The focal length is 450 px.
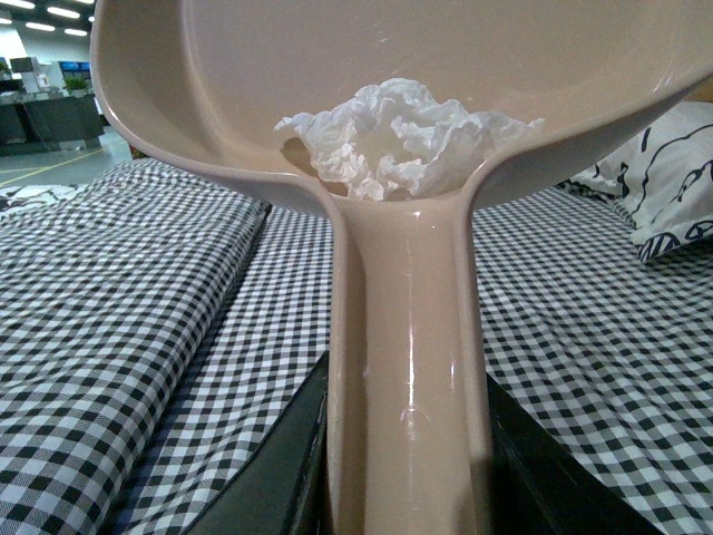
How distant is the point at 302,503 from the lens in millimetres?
64

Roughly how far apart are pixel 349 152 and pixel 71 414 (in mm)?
352

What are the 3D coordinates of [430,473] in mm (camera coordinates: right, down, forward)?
(13, 34, 75)

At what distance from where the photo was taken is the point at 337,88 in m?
0.18

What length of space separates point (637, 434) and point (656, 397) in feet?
0.20

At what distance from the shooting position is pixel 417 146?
0.453 feet

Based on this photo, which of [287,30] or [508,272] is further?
[508,272]

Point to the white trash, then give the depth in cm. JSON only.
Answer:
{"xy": [403, 137], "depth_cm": 14.2}

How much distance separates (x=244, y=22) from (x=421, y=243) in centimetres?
15.9

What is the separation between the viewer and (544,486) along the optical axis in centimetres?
6.5

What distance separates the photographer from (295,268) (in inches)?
31.01

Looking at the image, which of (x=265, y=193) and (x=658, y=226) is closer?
(x=265, y=193)

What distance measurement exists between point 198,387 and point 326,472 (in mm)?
473

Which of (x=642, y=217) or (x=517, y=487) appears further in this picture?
(x=642, y=217)

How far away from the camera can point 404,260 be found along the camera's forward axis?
96mm

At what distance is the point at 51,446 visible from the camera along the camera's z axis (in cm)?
33.4

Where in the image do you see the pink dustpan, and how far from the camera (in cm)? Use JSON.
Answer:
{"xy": [368, 67], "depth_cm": 18.0}

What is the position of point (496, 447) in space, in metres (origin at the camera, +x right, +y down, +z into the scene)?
(0.024, 0.029, 0.074)

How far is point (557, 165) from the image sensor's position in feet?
0.32
